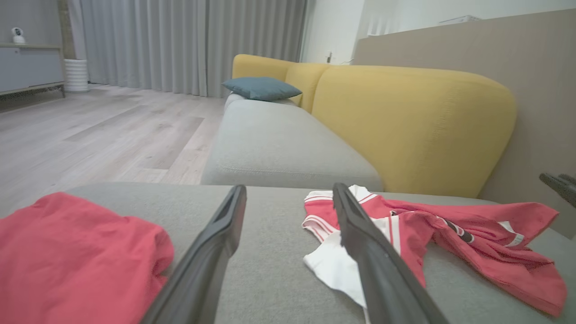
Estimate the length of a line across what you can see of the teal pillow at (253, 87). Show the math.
Real size ≈ 64.5 cm
Opposite edges: (222, 85), (301, 92)
Apparent size = √((301 − 222)² + (92 − 85)²) = 79 px
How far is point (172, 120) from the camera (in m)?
2.018
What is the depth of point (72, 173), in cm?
101.3
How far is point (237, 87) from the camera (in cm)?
167.5
